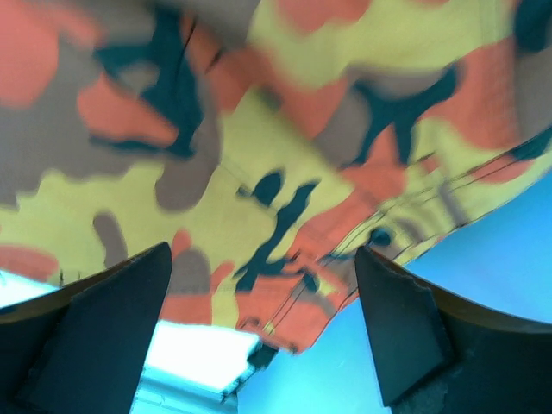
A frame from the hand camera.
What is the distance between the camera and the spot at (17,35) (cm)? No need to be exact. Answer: 17 cm
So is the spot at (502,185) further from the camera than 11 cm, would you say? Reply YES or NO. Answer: YES
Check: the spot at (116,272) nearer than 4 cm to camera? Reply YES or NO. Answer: NO
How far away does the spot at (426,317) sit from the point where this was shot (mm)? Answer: 77 mm
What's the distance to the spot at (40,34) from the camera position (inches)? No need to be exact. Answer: 7 in
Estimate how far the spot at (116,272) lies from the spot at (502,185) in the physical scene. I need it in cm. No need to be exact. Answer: 24 cm
